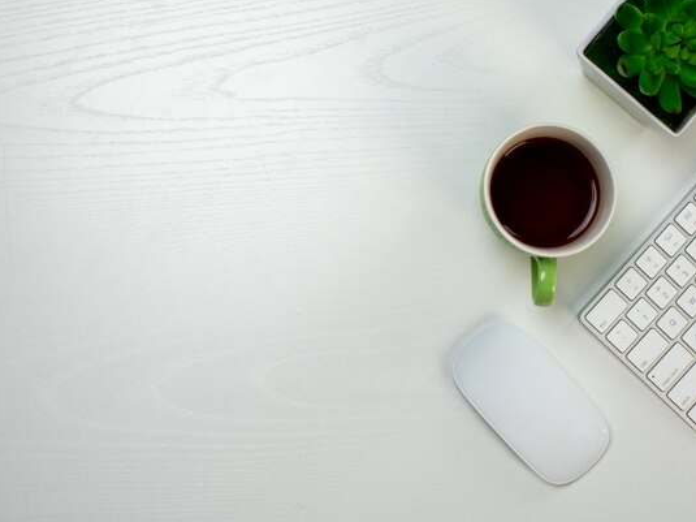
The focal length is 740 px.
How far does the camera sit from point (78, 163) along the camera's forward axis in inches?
27.3

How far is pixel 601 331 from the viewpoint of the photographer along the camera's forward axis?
62 centimetres

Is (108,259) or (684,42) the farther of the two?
(108,259)

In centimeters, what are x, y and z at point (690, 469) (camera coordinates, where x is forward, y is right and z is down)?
(65, 30, 18)

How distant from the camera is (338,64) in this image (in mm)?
676

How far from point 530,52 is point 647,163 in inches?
5.7

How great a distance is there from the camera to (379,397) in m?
0.67

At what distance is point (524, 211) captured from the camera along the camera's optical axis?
2.09ft

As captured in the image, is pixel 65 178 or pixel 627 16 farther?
pixel 65 178

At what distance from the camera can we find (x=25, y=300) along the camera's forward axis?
2.27ft

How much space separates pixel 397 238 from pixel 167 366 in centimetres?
24

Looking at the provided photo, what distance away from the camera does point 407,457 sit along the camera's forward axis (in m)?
0.66

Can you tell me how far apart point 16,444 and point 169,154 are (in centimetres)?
30

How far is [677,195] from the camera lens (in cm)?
65

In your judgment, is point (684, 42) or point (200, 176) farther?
point (200, 176)

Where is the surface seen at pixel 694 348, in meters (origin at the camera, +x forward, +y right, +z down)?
(0.62, 0.29, 0.07)

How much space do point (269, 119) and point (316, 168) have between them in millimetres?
62

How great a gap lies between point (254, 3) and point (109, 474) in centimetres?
45

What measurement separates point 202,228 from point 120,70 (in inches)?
6.5

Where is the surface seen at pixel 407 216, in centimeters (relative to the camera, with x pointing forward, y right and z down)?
(67, 5, -4)

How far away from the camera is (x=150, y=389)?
0.68 metres
